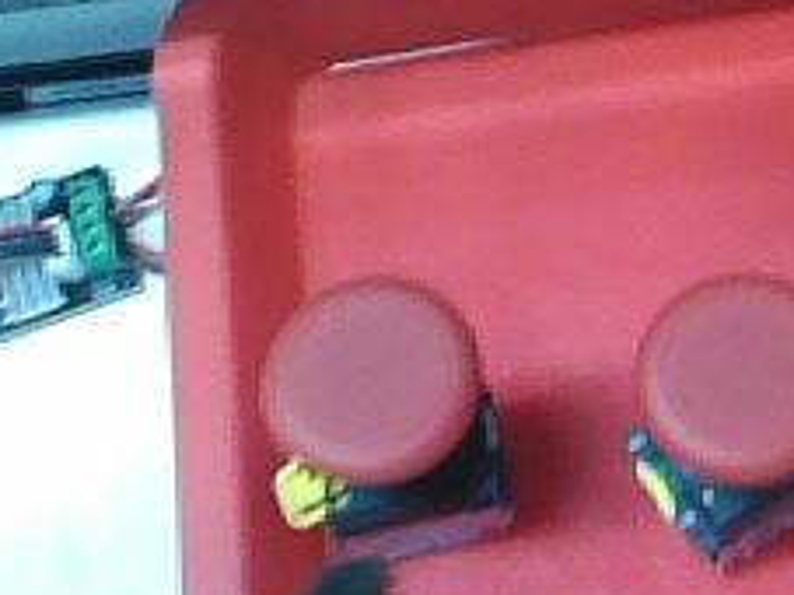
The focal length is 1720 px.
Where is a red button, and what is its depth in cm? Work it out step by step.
Position in the image: (369, 390)
Edges: (280, 332), (468, 426)
Size in pixels = sqrt((468 - 280)^2 + (426 - 332)^2) = 210 px
Physical size: about 3.7 cm
Distance = focal length * physical size / size in pixels = 1720 * 3.7 / 210 = 30.3 cm
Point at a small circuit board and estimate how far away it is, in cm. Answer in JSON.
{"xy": [36, 257], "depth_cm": 39.0}
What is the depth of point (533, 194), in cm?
39.5
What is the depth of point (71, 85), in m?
0.421
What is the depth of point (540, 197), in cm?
39.5
